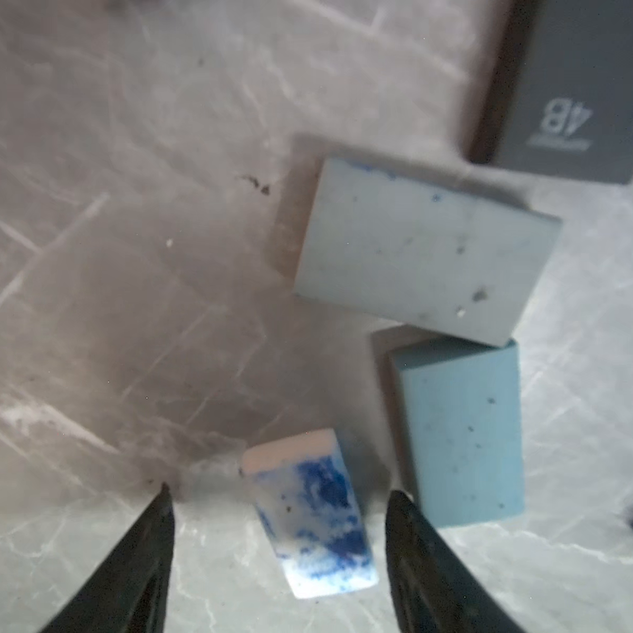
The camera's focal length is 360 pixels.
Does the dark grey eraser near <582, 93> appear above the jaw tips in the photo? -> yes
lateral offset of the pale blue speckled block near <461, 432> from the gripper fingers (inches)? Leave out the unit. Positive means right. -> 1.6
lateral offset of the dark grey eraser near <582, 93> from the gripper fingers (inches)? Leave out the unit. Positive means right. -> 1.8
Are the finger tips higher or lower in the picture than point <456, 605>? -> higher
